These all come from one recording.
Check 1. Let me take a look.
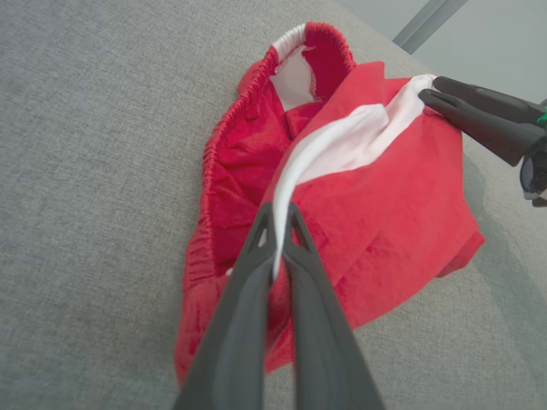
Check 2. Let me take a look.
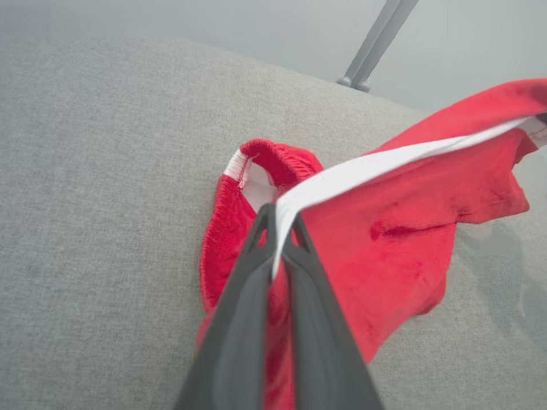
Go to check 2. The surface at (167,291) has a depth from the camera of 181 mm.
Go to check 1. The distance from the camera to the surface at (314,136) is 112 mm.
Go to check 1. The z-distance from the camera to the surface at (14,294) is 106 mm.
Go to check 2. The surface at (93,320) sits 162 mm from the camera.
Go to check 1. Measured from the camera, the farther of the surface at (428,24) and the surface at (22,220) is the surface at (428,24).
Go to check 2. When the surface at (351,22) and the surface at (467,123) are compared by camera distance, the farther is the surface at (351,22).
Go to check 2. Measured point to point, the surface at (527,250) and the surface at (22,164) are 516 mm apart.
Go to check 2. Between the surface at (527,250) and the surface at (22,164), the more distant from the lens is the surface at (527,250).
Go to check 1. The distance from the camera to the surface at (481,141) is 188 mm.
